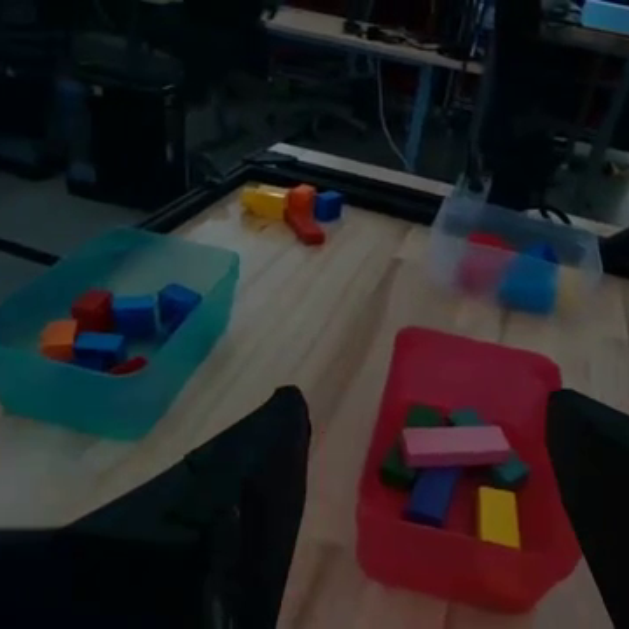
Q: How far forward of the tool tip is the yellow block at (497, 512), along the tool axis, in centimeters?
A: 20.5 cm
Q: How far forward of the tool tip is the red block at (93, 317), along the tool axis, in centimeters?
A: 32.7 cm
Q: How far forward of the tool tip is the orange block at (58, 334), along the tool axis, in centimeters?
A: 29.1 cm
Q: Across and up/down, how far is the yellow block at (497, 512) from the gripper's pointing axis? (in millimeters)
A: 63 mm right, then 187 mm down
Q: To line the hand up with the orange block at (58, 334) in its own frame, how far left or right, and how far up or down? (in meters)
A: 0.252 m left, then 0.097 m down
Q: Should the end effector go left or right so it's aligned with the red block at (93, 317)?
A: left
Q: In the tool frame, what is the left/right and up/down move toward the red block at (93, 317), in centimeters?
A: 24.3 cm left, then 9.6 cm down
